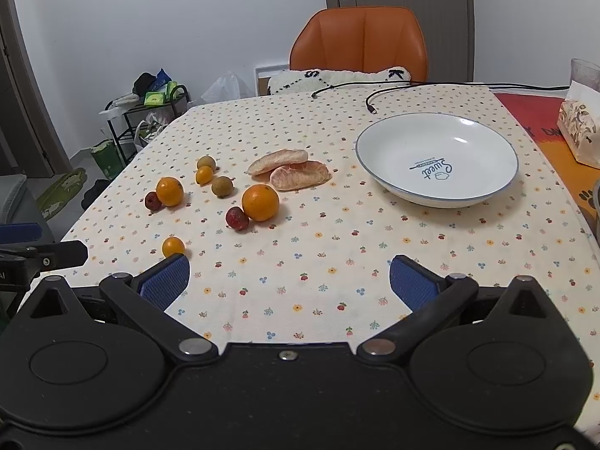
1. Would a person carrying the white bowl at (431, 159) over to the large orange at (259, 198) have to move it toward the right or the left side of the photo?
Left.
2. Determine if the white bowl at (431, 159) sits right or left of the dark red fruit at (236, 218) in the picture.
Right.
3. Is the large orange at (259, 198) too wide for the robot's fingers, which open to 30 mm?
Yep.
